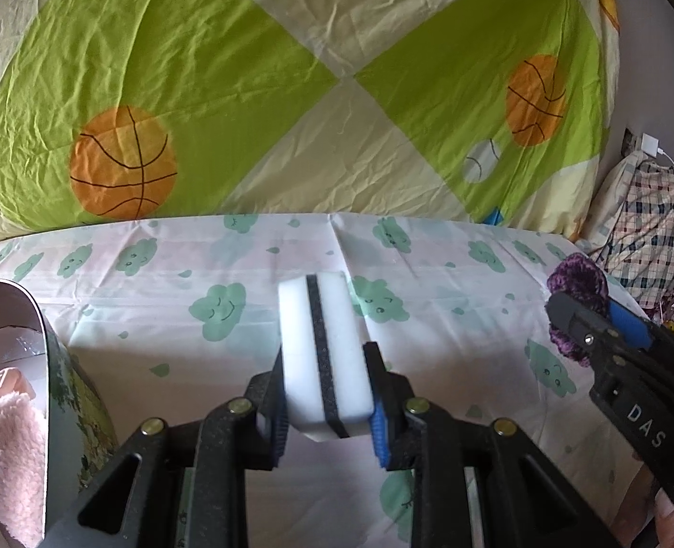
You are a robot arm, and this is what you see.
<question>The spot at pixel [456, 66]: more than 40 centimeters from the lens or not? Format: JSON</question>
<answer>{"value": false}</answer>
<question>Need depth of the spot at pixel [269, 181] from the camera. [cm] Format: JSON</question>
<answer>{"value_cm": 32.3}</answer>
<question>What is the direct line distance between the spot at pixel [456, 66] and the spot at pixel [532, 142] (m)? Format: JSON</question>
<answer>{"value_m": 0.177}</answer>
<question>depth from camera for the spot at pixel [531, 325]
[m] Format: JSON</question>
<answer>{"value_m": 0.234}</answer>
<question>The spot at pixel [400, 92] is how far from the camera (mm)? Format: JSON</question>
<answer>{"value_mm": 280}</answer>
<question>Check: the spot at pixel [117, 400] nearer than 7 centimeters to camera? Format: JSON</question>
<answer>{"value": false}</answer>
